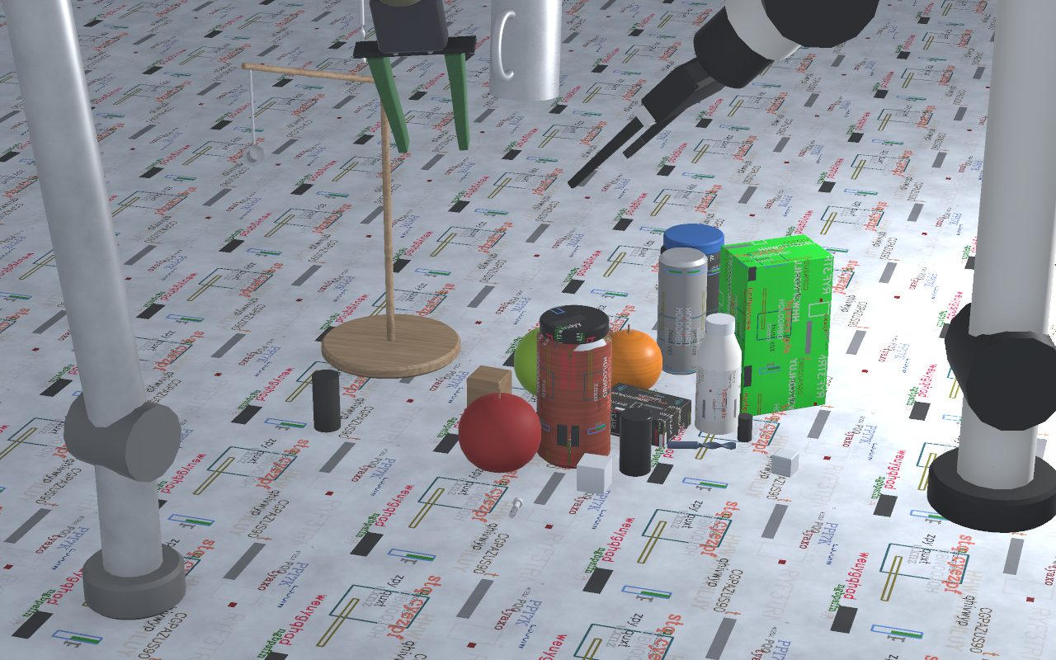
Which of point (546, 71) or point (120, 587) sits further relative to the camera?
point (546, 71)

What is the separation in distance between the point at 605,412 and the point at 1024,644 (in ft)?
1.639

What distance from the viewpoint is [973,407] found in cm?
204.3

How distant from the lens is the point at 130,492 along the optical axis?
1.908 metres

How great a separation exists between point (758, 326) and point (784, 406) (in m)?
0.104

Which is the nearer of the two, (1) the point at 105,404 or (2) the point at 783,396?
(1) the point at 105,404

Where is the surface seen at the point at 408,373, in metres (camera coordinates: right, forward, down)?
(-0.131, 2.412, 0.048)

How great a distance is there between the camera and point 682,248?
2.408 meters

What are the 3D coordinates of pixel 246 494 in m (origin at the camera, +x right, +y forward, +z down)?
(-0.278, 2.160, 0.162)

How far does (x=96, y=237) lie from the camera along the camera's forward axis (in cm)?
179.5

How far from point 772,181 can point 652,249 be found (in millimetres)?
317

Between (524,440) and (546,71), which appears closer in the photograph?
(524,440)

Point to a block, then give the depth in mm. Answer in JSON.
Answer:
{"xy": [784, 462], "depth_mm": 2190}

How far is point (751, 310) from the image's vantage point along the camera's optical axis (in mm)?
2275

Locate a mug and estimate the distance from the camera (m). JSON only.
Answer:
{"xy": [525, 49], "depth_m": 2.299}

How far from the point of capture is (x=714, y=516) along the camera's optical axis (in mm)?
2118

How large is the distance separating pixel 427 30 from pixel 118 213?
94.3 centimetres

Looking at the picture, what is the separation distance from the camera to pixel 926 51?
11.852ft

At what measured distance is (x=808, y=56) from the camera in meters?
3.586
